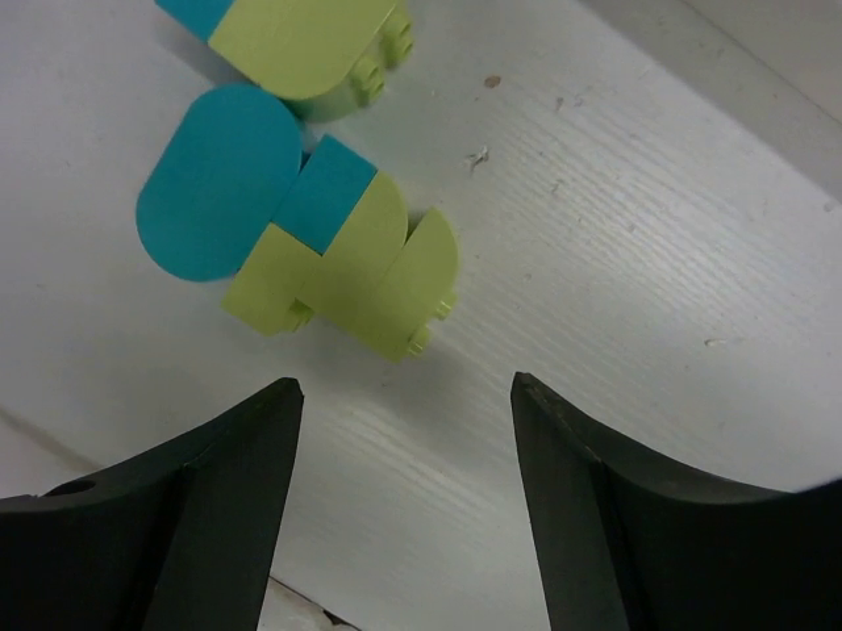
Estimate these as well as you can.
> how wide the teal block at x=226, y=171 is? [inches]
1.5in
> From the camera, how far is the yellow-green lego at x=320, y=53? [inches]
5.9in
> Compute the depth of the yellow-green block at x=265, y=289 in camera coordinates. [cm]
16.2cm
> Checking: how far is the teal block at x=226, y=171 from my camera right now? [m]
0.156m
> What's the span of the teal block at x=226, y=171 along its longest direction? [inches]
2.4in
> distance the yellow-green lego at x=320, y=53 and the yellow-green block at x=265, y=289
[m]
0.072m
